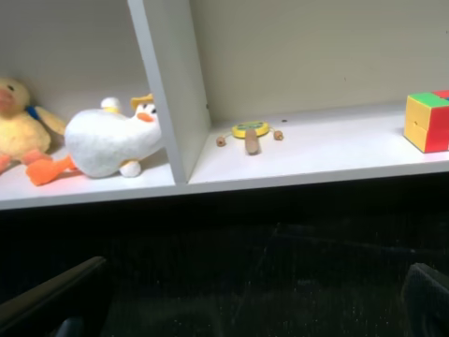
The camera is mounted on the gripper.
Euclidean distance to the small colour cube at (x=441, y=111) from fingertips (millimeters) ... 285
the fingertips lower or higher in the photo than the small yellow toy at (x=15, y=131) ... lower
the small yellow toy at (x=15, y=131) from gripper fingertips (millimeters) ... 431
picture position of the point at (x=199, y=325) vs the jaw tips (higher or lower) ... lower
